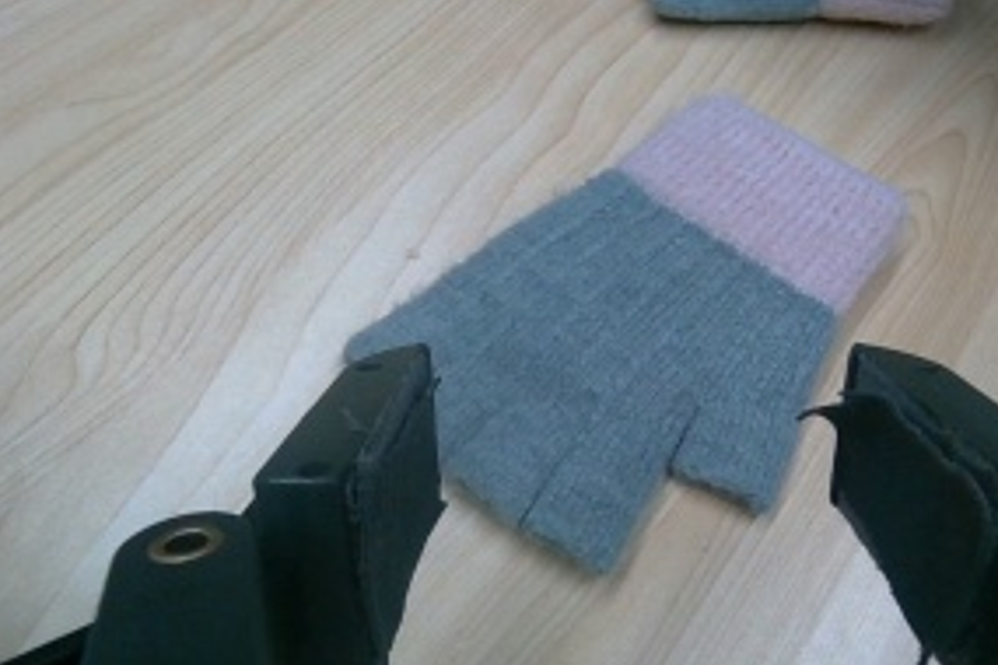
Question: With respect to the glove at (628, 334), does the pink cuff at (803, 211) appear down or up in the frame?
Answer: up

Question: The glove is fixed in place; which horizontal direction should the pink cuff be shifted to reach it?
Answer: left

